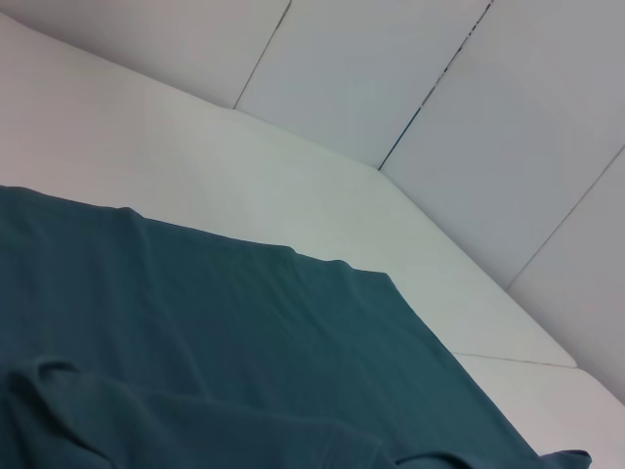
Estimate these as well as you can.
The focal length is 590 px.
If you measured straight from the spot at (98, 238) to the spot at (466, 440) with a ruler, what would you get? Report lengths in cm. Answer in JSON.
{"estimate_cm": 34.8}

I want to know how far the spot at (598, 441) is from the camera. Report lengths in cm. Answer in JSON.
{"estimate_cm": 68.3}

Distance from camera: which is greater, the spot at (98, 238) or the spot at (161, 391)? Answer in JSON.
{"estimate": "spot at (98, 238)"}

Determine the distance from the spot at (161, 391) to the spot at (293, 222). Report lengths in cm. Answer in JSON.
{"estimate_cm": 39.4}

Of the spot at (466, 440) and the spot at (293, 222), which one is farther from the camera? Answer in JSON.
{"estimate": "spot at (293, 222)"}

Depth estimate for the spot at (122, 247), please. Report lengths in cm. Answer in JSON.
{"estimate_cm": 47.2}

